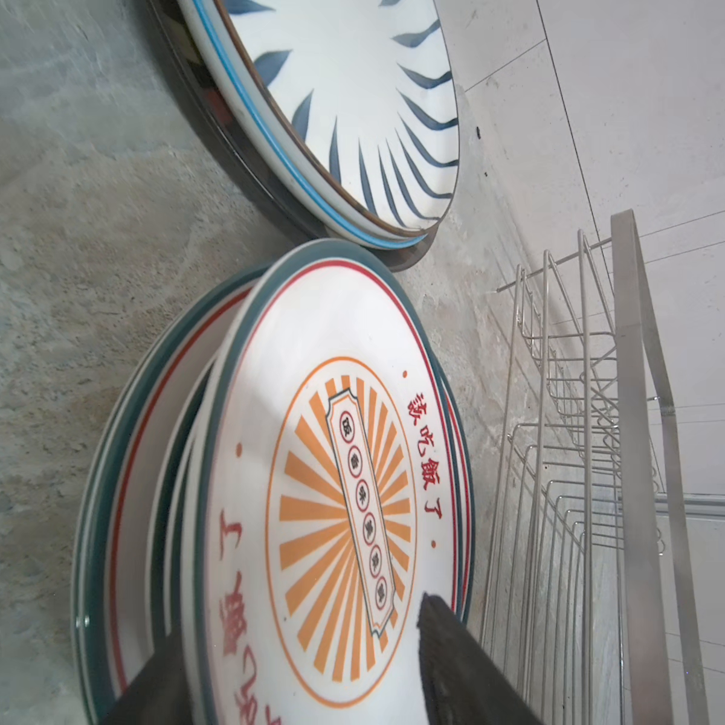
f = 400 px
The distance from the camera to the orange sunburst plate at (324, 502) is 14.4 centimetres.
I need to move sideways to line up with the orange sunburst plate at (324, 502), and the move is 0.3 centimetres right.
